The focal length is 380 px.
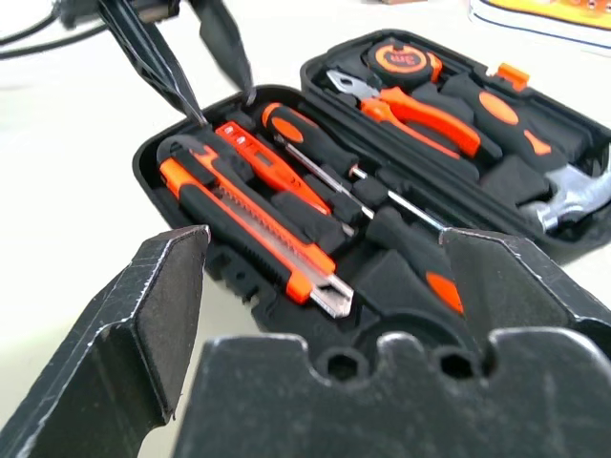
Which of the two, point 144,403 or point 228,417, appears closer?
point 228,417

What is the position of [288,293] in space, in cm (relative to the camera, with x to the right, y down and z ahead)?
(-0.7, 3.4, 19.5)

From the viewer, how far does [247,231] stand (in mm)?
209

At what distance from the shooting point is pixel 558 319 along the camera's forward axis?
0.06 meters

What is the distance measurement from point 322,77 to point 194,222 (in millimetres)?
175

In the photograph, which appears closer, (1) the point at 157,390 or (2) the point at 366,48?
(1) the point at 157,390

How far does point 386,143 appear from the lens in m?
0.26

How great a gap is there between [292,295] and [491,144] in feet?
0.61

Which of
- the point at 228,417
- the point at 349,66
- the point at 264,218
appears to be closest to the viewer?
the point at 228,417

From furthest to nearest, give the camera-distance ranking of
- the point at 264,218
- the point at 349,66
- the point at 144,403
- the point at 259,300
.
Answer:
1. the point at 349,66
2. the point at 264,218
3. the point at 259,300
4. the point at 144,403

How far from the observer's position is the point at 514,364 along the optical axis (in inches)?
1.90

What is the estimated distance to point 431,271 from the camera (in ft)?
0.68

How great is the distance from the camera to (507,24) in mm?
322

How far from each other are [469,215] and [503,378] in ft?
0.67

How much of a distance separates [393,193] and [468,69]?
0.522 ft

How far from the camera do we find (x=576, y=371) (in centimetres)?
4.7

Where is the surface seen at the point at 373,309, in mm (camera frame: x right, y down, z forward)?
(37, 43, 194)

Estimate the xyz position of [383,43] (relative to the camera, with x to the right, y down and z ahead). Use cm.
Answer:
(7.4, -16.9, 34.5)

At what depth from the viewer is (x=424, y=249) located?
213 millimetres

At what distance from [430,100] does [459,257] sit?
0.786ft

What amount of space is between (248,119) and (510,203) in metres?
0.19

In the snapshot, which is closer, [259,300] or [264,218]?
[259,300]

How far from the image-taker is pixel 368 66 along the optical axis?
12.85 inches
